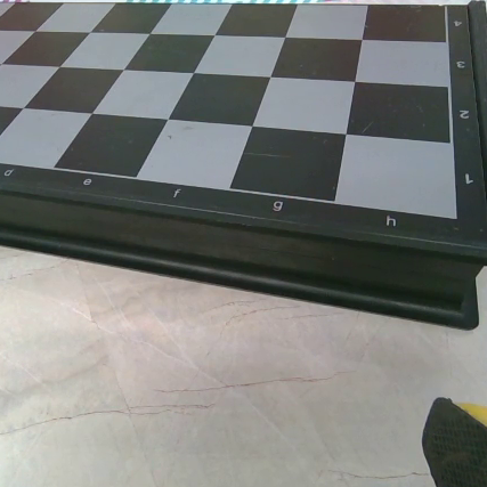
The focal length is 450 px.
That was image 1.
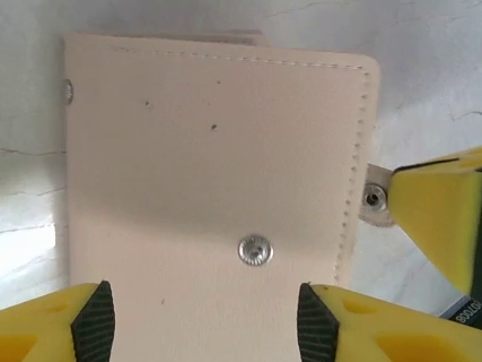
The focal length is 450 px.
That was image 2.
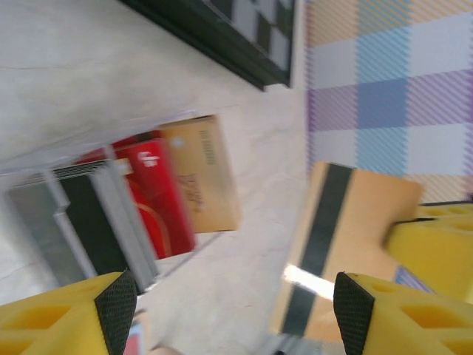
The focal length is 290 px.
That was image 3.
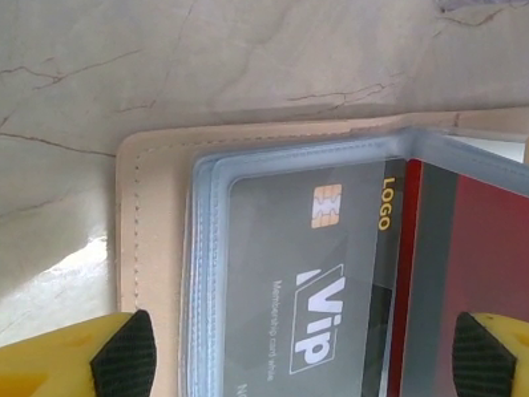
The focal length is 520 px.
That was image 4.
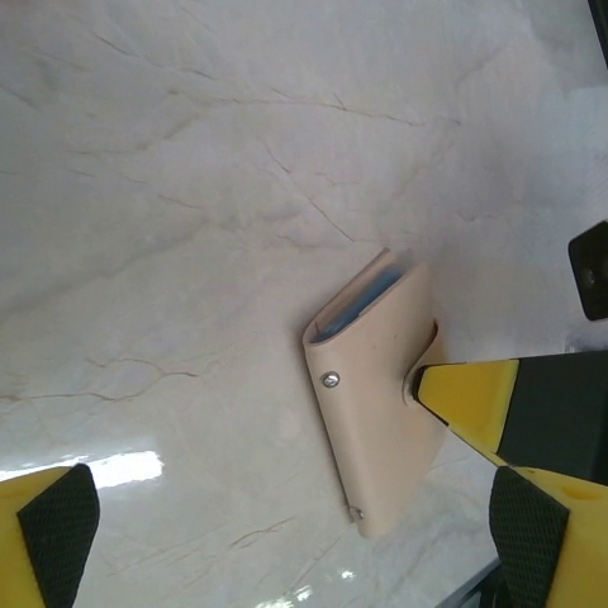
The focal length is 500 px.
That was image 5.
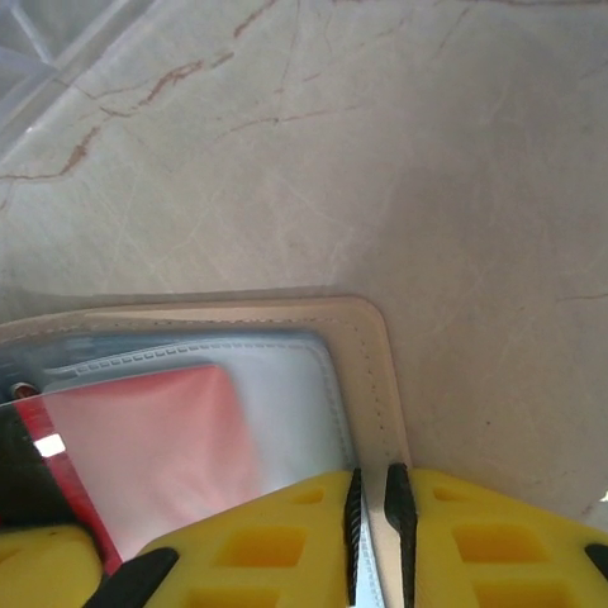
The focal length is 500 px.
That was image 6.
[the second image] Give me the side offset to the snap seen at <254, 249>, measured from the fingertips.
Best guess: 0.5 inches right.
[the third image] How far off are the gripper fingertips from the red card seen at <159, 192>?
Distance is 4.4 inches.
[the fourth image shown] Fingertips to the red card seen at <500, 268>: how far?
roughly 2.3 inches
